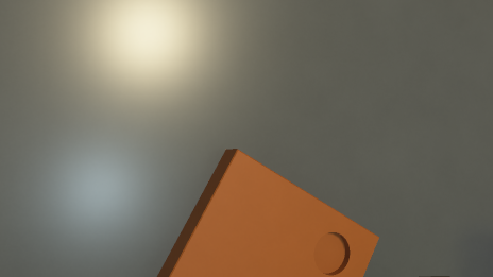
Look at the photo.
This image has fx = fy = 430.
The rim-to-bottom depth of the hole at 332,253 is 0.4 cm.
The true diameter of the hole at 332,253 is 2.0 cm.
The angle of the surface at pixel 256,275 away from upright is 90°.
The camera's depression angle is 68°.
